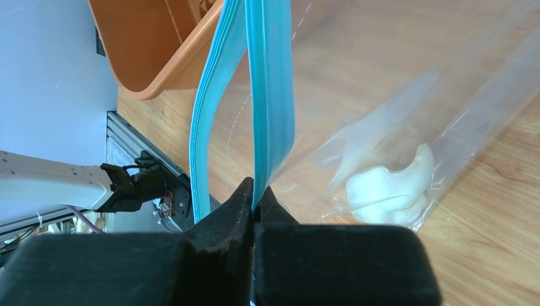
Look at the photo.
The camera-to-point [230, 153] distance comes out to 0.46m.
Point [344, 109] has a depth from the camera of 0.32m.
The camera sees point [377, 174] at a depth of 0.29m.
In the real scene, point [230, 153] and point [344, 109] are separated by 0.21m, point to point.
